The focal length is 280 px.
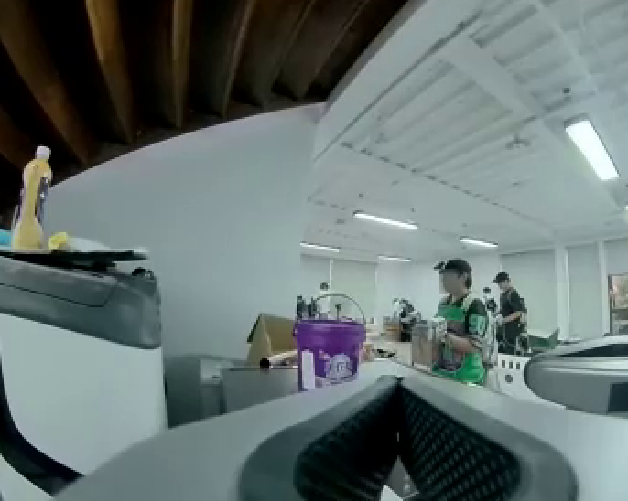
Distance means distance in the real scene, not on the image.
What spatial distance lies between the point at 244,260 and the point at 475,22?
1771 mm

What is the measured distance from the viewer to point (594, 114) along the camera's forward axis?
1.298m

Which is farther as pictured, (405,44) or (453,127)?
(453,127)

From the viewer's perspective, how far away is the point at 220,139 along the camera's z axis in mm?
1673

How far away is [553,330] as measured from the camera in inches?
135.28

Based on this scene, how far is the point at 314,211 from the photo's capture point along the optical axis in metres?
4.560

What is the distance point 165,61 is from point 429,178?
286.8cm

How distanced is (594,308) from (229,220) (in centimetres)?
520.2

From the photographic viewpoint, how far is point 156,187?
5.006 ft

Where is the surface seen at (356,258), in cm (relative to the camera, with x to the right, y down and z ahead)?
(82.2, 16.5, 547.1)

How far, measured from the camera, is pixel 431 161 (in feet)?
8.909

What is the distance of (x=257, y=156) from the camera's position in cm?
177.3

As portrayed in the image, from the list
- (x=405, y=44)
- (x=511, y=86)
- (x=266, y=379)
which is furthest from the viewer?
(x=511, y=86)

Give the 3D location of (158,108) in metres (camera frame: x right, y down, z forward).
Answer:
(-0.857, -0.725, 1.360)

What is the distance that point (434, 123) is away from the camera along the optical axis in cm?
209.6

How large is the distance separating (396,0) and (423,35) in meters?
0.248

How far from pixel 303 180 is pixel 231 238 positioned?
0.625 m

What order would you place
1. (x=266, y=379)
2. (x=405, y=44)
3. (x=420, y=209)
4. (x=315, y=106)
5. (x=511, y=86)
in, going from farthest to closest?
(x=420, y=209), (x=315, y=106), (x=511, y=86), (x=405, y=44), (x=266, y=379)

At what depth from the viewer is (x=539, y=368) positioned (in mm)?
130

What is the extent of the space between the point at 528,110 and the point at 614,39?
29.66 inches

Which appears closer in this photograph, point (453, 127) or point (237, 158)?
point (237, 158)

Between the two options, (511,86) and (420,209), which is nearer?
(511,86)

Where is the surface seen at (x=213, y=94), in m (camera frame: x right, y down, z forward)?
(-0.593, -0.848, 1.443)
